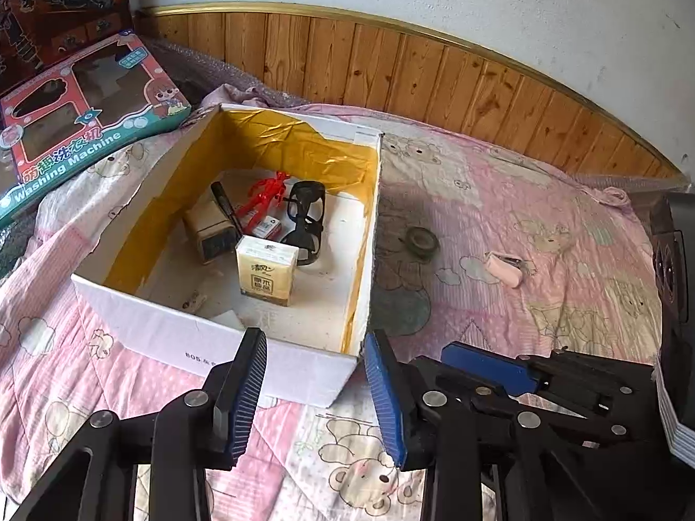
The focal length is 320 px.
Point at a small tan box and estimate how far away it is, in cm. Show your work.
Position in the image: (266, 265)
Endpoints: (238, 264), (293, 276)
Apparent span = √((293 - 238)² + (276 - 264)²) = 56 px
True span ≈ 5.5 cm
Distance = focal length × true span / apparent span = 320 × 5.5 / 56 = 31.4 cm
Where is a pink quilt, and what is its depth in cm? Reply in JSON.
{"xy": [298, 510], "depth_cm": 20.8}
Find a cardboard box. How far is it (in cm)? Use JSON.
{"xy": [143, 267], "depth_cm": 31.2}
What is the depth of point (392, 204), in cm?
47.6
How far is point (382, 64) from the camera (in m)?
0.577
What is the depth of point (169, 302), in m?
0.327
